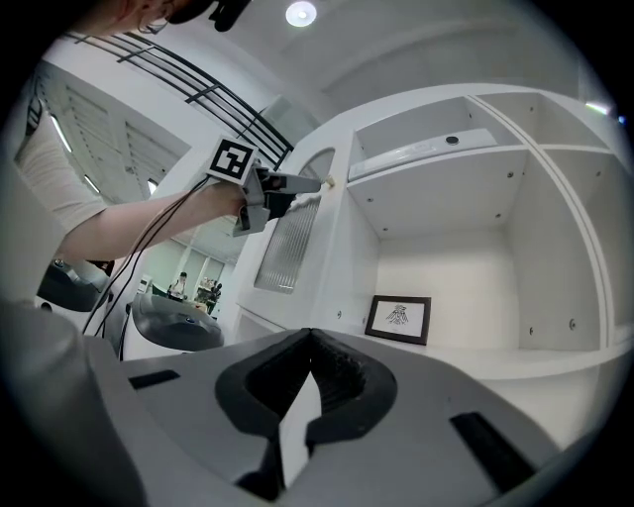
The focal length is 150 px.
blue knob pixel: not in frame
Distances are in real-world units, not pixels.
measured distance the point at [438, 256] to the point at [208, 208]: 52 cm
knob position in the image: [327, 184]
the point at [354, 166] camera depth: 33 cm
